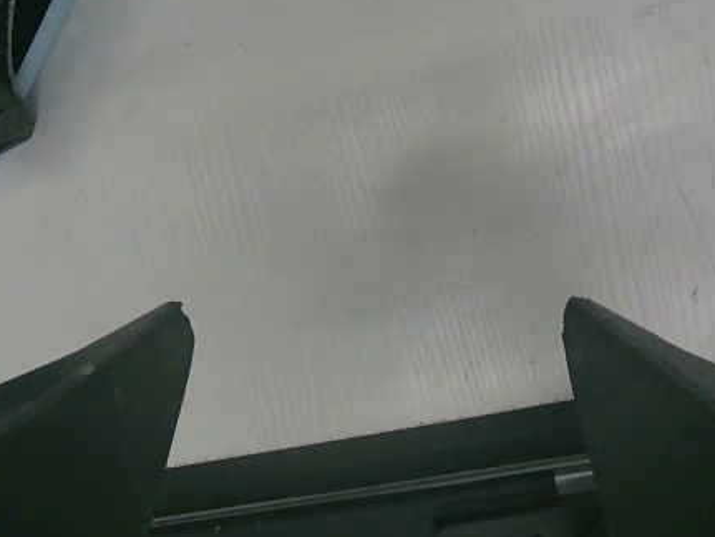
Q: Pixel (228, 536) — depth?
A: about 13.9 in
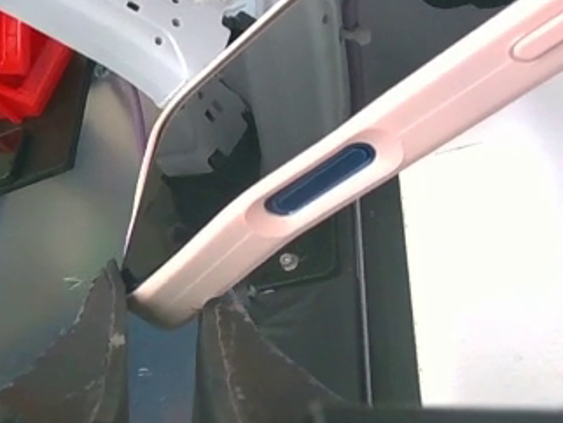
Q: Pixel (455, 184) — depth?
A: about 19.7 in
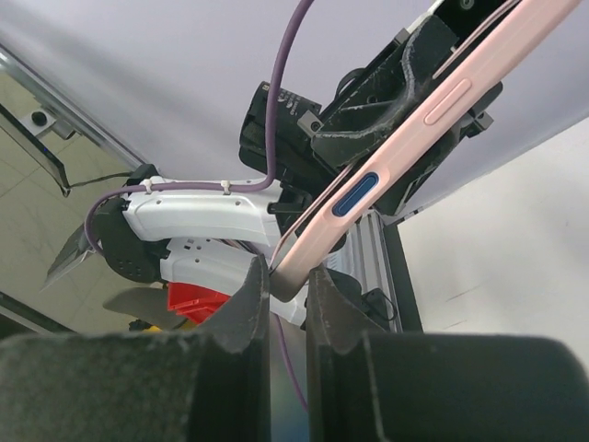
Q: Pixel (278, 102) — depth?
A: about 10.1 in
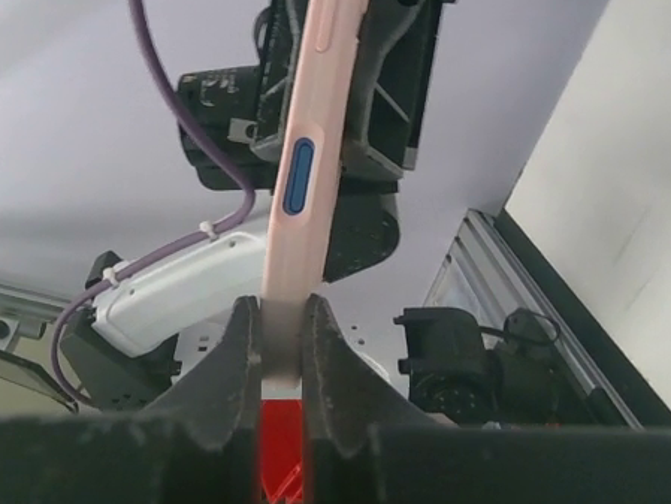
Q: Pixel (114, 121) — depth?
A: about 27.0 in
